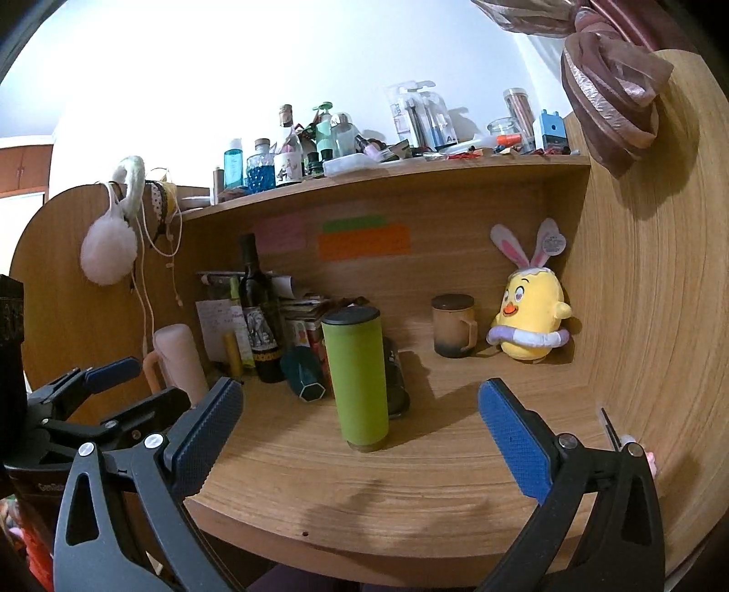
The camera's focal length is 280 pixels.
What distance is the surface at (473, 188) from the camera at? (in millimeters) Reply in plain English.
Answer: Around 528 millimetres.
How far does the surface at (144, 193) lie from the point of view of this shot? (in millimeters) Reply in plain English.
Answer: 405 millimetres.
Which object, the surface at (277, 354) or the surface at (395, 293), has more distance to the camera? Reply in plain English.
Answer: The surface at (395, 293) is farther.
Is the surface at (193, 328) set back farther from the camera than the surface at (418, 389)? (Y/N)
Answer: Y
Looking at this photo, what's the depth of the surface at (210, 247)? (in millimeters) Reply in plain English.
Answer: About 620 millimetres.
